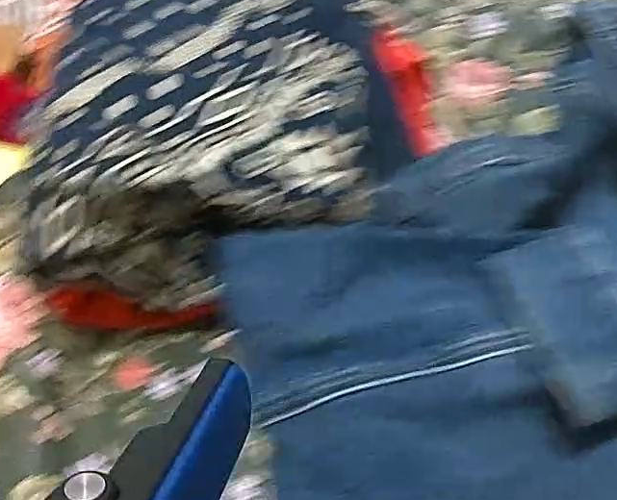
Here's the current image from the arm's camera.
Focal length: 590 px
The front-to-back separation from the spot at (212, 462) back to the spot at (526, 340) is 13.5 centimetres.
Of the spot at (236, 187) and the spot at (125, 32), nearest the camera position is the spot at (236, 187).
The depth of the spot at (40, 8) is 81.3 centimetres.
The camera sees the spot at (391, 178) at a depth of 28.2 centimetres.
The range from the camera to the spot at (552, 288) is 22.4 centimetres.
The distance of the spot at (236, 187) from the spot at (552, 288) is about 14.0 centimetres.
